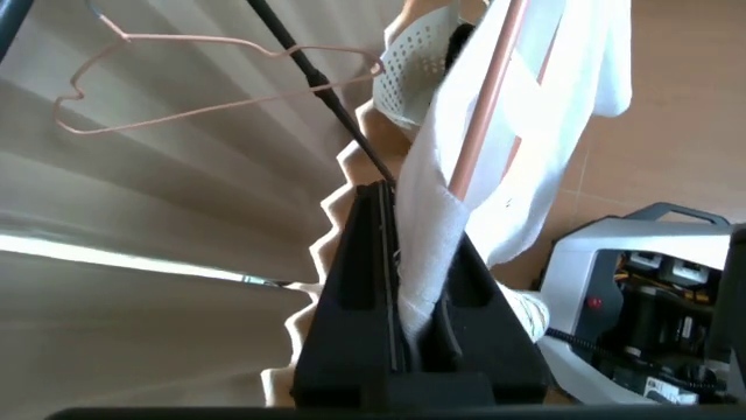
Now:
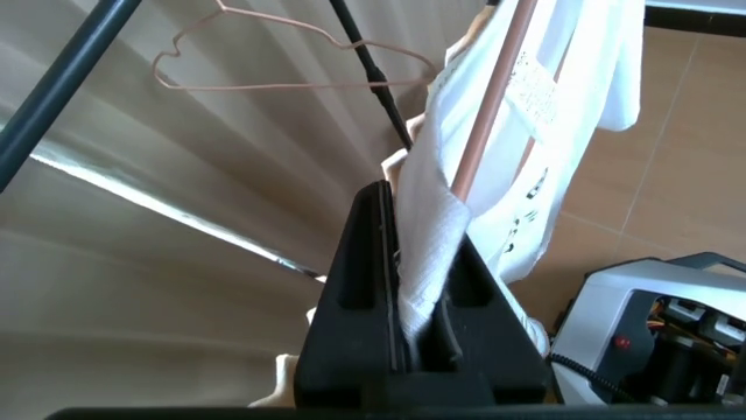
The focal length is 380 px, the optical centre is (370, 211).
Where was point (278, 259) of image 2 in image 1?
[243, 278]
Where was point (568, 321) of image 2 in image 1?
[542, 289]
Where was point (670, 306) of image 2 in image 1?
[632, 258]
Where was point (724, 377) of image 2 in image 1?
[687, 320]
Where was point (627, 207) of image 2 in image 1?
[580, 166]
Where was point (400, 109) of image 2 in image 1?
[346, 104]
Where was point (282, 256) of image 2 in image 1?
[248, 273]
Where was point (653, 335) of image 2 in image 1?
[620, 288]
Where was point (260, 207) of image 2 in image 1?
[217, 230]
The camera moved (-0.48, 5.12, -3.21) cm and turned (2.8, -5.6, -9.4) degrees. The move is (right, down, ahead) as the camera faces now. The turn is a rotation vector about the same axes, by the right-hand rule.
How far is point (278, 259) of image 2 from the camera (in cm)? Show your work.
Same point in image 1: (243, 278)
Lens distortion: small
With the camera's turn undone = (243, 278) rotated by (-2.8, 5.6, 9.4) degrees = (272, 277)
Shift in y = 277 - 259 = 18 px
Pixels from centre = 277 - 211 = 66 px
Depth = (focal length * move down - pixels from centre * move ahead) / shift = (380 * 5.12 - 66 * (-3.21)) / 18 = (1945.6 - (-211.86)) / 18 = 2157.46 / 18 = 119.9 cm
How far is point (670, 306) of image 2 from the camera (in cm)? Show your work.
Same point in image 1: (632, 258)
Lens distortion: small
With the camera's turn undone = (632, 258) rotated by (-2.8, 5.6, 9.4) degrees = (680, 331)
Shift in y = 331 - 306 = 25 px
Pixels from centre = 331 - 211 = 120 px
Depth = (focal length * move down - pixels from centre * move ahead) / shift = (380 * 5.12 - 120 * (-3.21)) / 25 = (1945.6 - (-385.2)) / 25 = 2330.8 / 25 = 93.2 cm
